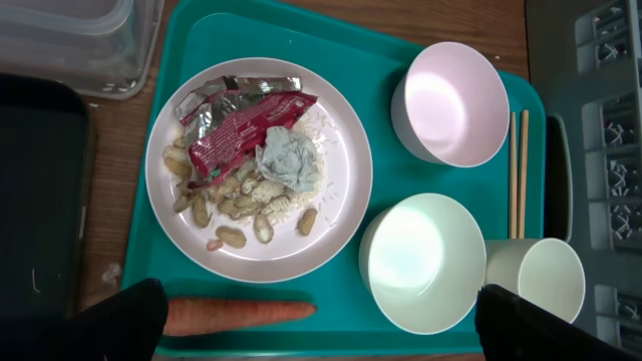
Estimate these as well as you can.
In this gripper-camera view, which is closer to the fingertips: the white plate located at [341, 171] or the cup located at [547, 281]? the white plate
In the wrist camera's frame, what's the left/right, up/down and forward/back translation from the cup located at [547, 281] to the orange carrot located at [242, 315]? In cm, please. left 26.9 centimetres, then down 1.2 centimetres, then back 4.4 centimetres
